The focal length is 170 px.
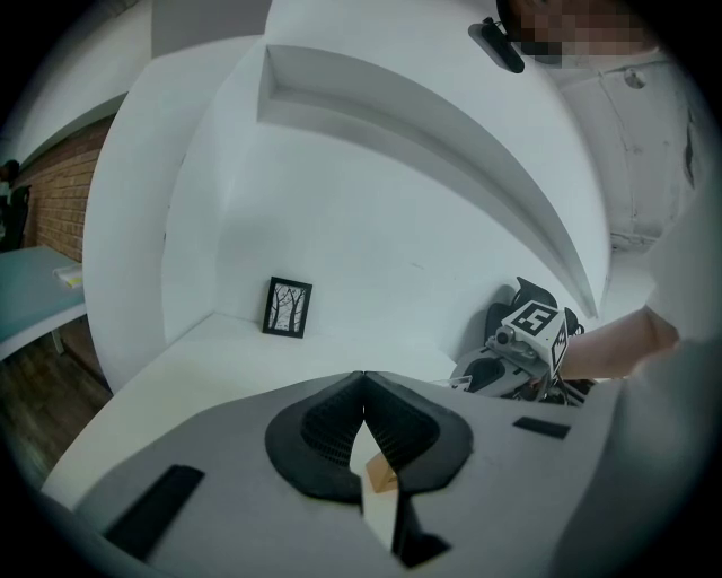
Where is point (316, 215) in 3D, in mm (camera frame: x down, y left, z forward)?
(-193, 120, 421)

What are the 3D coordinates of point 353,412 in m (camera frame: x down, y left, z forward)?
(0.076, 0.005, 0.090)

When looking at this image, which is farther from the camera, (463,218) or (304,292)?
(463,218)

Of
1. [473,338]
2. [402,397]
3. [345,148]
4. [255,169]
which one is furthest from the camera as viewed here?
[473,338]

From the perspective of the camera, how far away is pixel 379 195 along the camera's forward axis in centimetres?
44.7

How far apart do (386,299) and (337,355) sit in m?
0.22

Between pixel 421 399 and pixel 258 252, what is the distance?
473mm

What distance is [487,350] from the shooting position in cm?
21.4

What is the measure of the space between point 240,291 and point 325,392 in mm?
463

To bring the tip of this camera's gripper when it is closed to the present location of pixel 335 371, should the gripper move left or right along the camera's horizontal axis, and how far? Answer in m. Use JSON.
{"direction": "left", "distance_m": 0.069}

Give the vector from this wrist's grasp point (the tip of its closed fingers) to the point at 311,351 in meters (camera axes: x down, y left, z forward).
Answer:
(0.111, 0.137, 0.306)

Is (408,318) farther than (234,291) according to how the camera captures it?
Yes

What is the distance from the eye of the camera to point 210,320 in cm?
35.6

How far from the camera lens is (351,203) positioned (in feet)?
1.43

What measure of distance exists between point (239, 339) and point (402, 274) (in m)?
0.48

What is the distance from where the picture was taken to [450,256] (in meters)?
0.55

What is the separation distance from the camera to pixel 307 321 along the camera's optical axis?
47.6 centimetres

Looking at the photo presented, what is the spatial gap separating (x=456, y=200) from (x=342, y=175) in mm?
388

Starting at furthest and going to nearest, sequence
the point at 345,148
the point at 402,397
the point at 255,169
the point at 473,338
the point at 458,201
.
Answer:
the point at 473,338
the point at 458,201
the point at 345,148
the point at 255,169
the point at 402,397

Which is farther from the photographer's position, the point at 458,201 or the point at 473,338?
the point at 473,338

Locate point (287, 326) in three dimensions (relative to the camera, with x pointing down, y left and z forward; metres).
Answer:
(0.104, 0.202, 0.433)

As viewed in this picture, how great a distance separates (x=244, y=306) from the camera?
422 mm

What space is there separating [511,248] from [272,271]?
949mm

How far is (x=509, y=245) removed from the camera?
0.61 m

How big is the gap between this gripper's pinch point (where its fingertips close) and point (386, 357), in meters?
0.42

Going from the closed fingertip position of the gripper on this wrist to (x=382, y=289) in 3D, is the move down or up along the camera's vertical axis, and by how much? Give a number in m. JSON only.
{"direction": "up", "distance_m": 0.049}

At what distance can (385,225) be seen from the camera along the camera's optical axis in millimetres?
470
